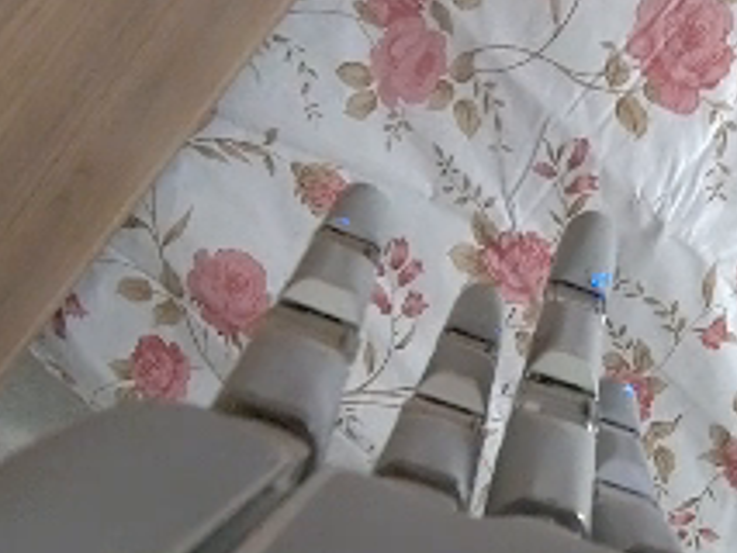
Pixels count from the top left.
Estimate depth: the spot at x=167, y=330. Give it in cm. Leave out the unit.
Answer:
64.6
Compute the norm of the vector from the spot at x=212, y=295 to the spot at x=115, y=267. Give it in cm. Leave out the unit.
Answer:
6.9
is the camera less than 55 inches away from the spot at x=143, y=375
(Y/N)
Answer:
Y
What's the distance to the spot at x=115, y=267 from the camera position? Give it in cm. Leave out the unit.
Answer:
64.2
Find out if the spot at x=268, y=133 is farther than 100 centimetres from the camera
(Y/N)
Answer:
N
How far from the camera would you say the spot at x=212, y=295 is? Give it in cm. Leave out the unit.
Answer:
62.6
